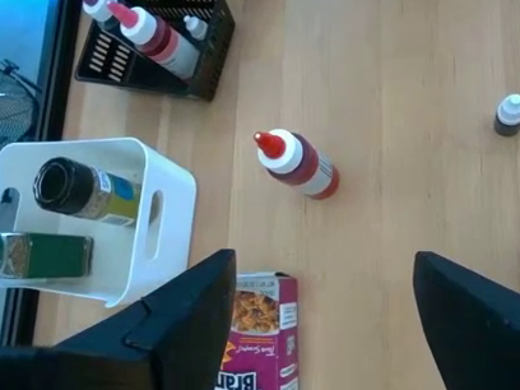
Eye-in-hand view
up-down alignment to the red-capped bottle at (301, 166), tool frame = 2 cm down.
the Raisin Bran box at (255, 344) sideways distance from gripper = 3 cm to the left.
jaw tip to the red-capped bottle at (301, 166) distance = 17 cm.
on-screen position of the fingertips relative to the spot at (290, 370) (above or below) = Above.
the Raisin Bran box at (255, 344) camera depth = 31 cm.
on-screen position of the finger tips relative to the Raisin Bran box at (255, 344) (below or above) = Above.
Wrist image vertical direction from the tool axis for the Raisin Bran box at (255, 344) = Down.
